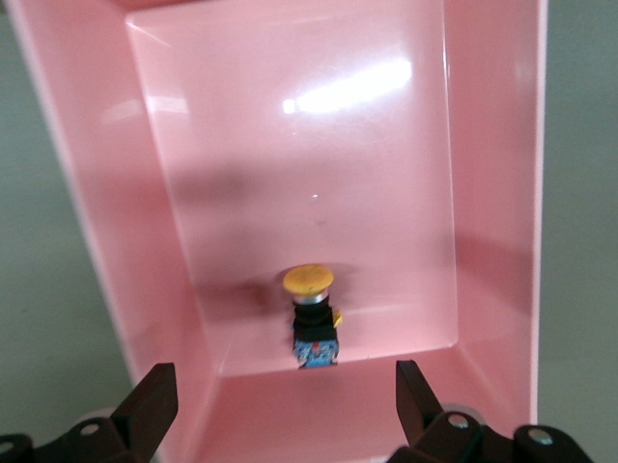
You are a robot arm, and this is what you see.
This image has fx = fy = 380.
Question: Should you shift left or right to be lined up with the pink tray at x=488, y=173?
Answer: Right

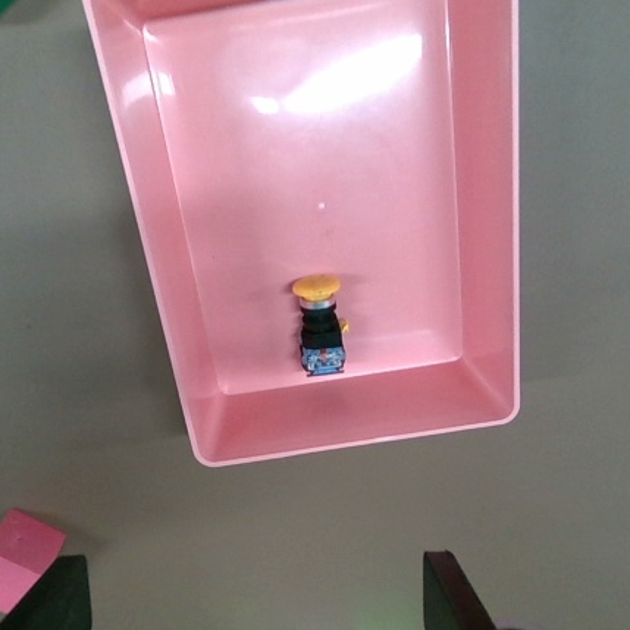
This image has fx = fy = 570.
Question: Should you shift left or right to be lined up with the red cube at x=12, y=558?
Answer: Left

